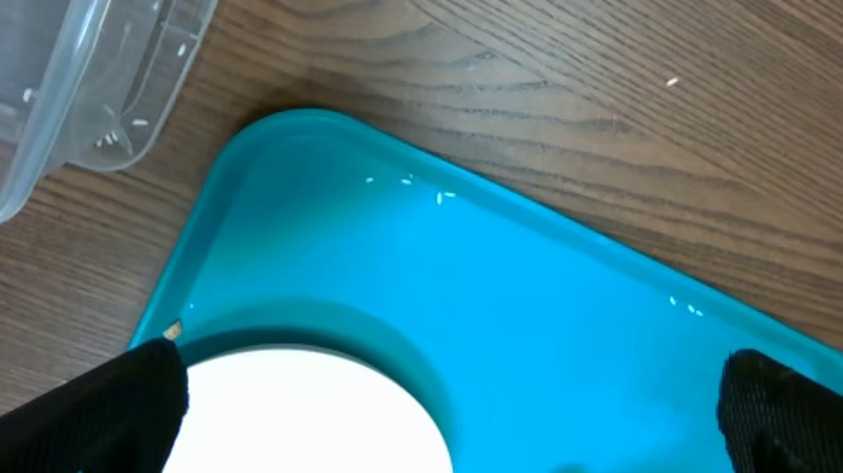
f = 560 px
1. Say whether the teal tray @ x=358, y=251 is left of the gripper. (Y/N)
Y
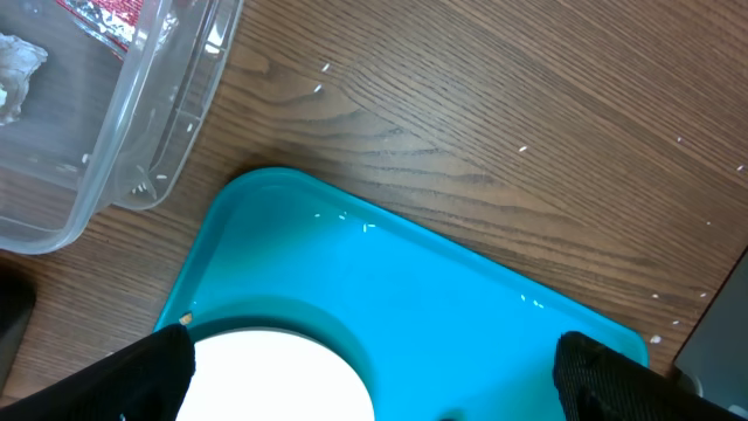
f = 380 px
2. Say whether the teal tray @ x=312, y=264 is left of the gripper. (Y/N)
Y
